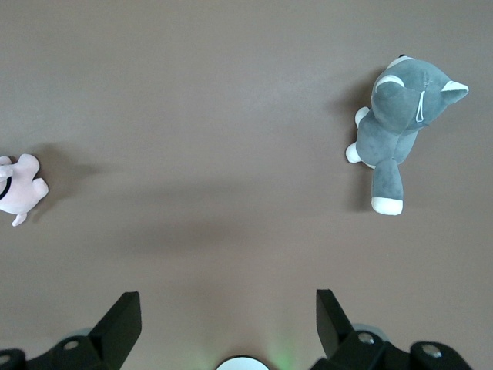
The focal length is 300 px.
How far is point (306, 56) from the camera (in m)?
0.58
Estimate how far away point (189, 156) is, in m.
0.62
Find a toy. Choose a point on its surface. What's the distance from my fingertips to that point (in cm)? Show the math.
Where the fingertips would meet: pixel (228, 294), depth ≈ 16.4 cm
Toy: pixel (23, 192), depth ≈ 58.2 cm
Forward = object depth - fingertip depth = 58.2 - 16.4 = 41.8 cm
Right of the fingertips ≈ -43.2 cm
Down from the fingertips ≈ -4.8 cm
Distance = √(forward² + right² + down²) = √(41.8² + (-43.2)² + (-4.8)²) = 60.3 cm
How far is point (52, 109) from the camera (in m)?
0.61
